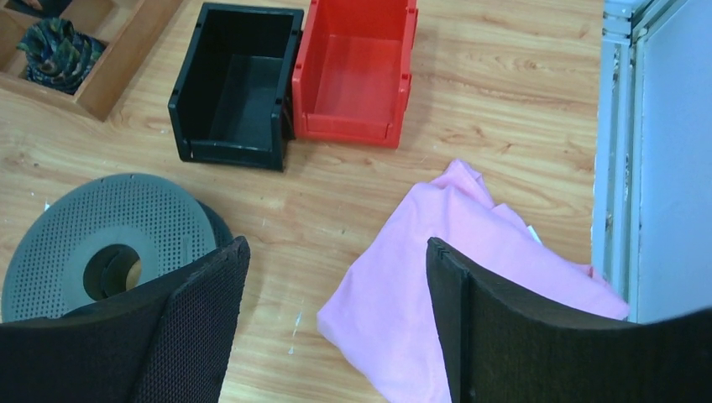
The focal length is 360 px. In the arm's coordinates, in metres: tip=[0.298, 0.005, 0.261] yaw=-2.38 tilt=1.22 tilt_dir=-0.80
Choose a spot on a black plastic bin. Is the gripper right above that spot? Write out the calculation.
Black plastic bin: pixel (231, 96)
Where the gripper would land: (350, 296)
Offset right in the image ~ -0.156 m
Offset up in the image ~ 0.250 m
Image right, in the arm's axes = (cos(yaw), sin(yaw)) = (cos(-2.38), sin(-2.38)) = (-0.724, -0.690)
Image up, in the arm's axes = (-sin(yaw), cos(yaw)) = (0.690, -0.724)
Move = offset right * image right + offset up * image up = -0.156 * (-0.724, -0.690) + 0.250 * (0.690, -0.724) = (0.285, -0.073) m
New position = tip + move = (0.298, 0.005) + (0.285, -0.073) = (0.583, -0.068) m
Length of the move = sqrt(0.285**2 + (-0.073)**2) = 0.294 m
Lined up (within 0.02 m)? 0.294 >= 0.02, so no
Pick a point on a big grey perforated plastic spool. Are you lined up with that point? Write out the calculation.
Big grey perforated plastic spool: pixel (132, 210)
Where the gripper would land: (350, 296)
Offset right in the image ~ -0.213 m
Offset up in the image ~ 0.076 m
Image right, in the arm's axes = (cos(yaw), sin(yaw)) = (cos(-2.38), sin(-2.38)) = (-0.724, -0.690)
Image up, in the arm's axes = (-sin(yaw), cos(yaw)) = (0.690, -0.724)
Move = offset right * image right + offset up * image up = -0.213 * (-0.724, -0.690) + 0.076 * (0.690, -0.724) = (0.207, 0.092) m
New position = tip + move = (0.298, 0.005) + (0.207, 0.092) = (0.505, 0.097) m
Length of the move = sqrt(0.207**2 + 0.092**2) = 0.227 m
Lined up (within 0.02 m)? 0.227 >= 0.02, so no
